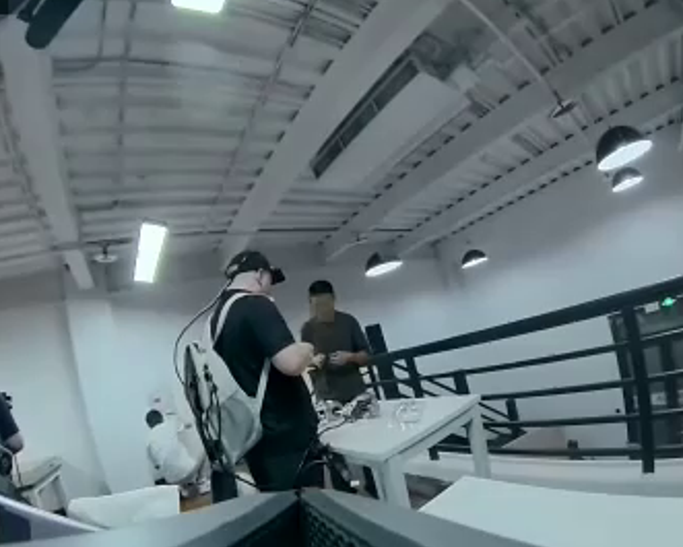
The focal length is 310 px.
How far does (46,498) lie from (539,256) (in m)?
8.028

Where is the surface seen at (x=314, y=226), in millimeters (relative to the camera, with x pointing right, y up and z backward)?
(-380, 690, -4563)

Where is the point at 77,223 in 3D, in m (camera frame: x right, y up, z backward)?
(-2.266, 0.542, -2.231)

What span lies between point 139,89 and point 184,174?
991 mm

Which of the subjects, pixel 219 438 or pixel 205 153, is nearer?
pixel 219 438

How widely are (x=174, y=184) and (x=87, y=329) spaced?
7.038ft

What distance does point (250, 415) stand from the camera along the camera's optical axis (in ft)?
2.980

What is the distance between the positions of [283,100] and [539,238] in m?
4.767

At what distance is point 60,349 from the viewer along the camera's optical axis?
9.389 ft

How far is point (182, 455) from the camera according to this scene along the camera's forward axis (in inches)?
92.38

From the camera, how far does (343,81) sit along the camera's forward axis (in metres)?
1.989

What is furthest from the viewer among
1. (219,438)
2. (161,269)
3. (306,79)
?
(161,269)

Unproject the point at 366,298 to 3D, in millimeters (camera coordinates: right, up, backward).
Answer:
(415, -404, -5223)

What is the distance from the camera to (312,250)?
5.000 meters

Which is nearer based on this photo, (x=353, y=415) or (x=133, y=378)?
(x=353, y=415)

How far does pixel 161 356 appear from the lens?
3.440m

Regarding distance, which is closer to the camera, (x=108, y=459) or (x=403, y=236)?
(x=108, y=459)

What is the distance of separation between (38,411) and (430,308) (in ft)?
20.842

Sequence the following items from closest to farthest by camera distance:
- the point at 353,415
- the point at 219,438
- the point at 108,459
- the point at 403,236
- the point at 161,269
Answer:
the point at 219,438, the point at 353,415, the point at 108,459, the point at 161,269, the point at 403,236

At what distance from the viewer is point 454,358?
17.685ft

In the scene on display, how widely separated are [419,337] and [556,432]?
8.894ft

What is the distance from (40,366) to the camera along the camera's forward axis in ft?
8.725

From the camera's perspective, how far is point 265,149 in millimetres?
2723
